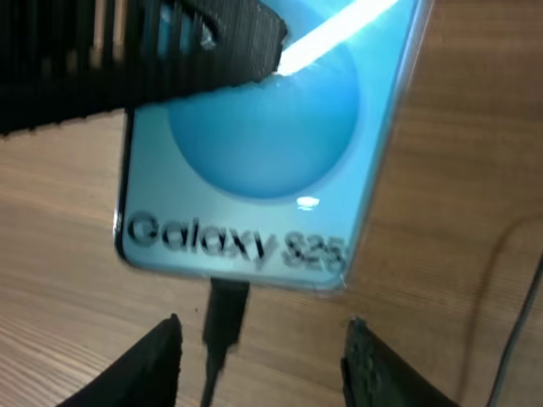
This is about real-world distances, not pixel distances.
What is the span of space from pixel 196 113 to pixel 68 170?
0.36m

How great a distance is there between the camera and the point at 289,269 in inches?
4.27

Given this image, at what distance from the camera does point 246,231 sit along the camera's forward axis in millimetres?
106

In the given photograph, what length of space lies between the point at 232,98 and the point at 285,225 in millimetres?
38

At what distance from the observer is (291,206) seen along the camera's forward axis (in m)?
0.11

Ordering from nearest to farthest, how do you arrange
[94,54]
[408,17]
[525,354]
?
[94,54] → [408,17] → [525,354]

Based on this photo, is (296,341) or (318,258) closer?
(318,258)

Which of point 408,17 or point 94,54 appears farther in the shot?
point 408,17

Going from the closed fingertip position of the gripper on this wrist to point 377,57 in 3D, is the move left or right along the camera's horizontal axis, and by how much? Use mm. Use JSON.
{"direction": "right", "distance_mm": 30}

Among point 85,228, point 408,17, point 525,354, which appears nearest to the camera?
point 408,17

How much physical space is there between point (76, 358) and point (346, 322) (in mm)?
263

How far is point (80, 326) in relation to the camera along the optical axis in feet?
1.17

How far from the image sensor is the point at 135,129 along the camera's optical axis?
0.10 metres

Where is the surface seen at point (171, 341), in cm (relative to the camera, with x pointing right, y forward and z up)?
(-2.3, 8.3, -3.2)

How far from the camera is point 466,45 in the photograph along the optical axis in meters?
0.30

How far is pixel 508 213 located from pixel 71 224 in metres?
0.40

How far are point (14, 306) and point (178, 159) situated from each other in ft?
1.30

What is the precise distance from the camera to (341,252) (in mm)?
111

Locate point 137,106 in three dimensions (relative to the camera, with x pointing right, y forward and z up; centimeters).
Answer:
(-3.1, 8.4, 2.2)

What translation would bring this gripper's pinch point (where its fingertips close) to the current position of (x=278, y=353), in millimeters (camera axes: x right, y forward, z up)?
(8, 204, -88)

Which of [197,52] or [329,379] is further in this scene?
[329,379]

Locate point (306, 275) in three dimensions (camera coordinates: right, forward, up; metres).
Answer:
(0.010, 0.110, -0.021)

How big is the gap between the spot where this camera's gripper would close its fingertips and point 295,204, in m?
0.04

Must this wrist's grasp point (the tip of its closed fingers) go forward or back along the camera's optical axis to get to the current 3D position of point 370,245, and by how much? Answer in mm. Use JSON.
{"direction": "forward", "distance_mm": 198}

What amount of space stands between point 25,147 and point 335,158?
1.448 feet

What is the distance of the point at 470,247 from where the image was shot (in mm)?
273

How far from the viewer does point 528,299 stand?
25.8 cm
